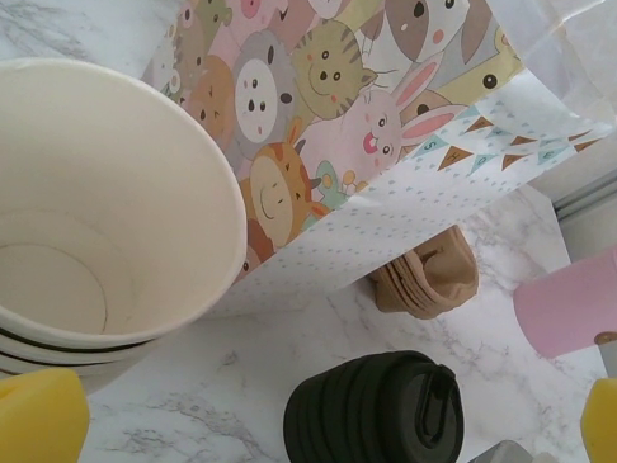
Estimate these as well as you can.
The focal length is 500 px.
[request] Scanning the image like a line of English text, which would you come to first, the black lid or the top cup?
1. the black lid
2. the top cup
[reply] 2. the top cup
[request] Splitting the image with a vertical line between the black lid and the top cup, is the top cup in the right or left part?
1. left
2. right
[reply] 1. left
[request] In a y-up frame laid over the photo, is the y component of the offset vector from the black lid toward the top cup positive or negative?
1. positive
2. negative
[reply] 1. positive
[request] If pixel rows were numbered from the bottom of the photo upward, which of the black lid or the top cup would sit on a higher-numbered row?
1. the black lid
2. the top cup
[reply] 2. the top cup
[request] Which of the black lid or the top cup could the wrist camera touch with a longer straight move?
1. the black lid
2. the top cup
[reply] 1. the black lid
